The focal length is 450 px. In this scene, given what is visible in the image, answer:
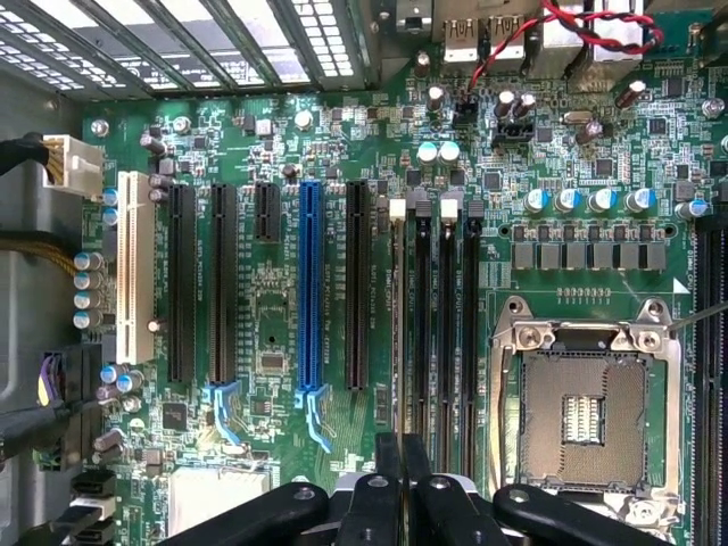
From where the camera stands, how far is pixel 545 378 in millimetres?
189

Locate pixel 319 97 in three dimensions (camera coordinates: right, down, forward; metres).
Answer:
(-0.020, -0.082, 0.203)

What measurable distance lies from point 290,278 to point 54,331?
11.3 centimetres

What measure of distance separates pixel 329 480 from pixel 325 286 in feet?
0.289

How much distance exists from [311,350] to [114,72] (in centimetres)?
14.4

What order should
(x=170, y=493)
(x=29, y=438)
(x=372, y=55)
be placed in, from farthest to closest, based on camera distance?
(x=170, y=493), (x=372, y=55), (x=29, y=438)

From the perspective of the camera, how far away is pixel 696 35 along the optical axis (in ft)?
0.587

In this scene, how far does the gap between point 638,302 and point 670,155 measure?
62mm

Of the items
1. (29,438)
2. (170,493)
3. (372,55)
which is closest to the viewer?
(29,438)

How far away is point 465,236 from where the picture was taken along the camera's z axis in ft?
0.624

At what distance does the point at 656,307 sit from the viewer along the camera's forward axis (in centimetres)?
18.4

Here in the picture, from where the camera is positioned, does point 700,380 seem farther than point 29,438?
Yes

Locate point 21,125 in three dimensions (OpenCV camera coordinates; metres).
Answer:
(-0.149, -0.067, 0.193)

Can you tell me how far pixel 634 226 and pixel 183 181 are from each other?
201 millimetres

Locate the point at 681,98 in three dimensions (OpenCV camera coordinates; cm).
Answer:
(13.2, -7.5, 18.4)

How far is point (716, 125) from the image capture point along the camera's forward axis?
0.597ft

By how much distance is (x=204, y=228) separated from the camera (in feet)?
0.684

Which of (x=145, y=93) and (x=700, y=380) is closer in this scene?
(x=700, y=380)

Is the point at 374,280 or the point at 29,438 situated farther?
the point at 374,280

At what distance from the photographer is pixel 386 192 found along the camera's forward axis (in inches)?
7.84

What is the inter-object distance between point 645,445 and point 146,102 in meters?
0.271

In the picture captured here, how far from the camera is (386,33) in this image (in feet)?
0.593

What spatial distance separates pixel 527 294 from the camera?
192mm
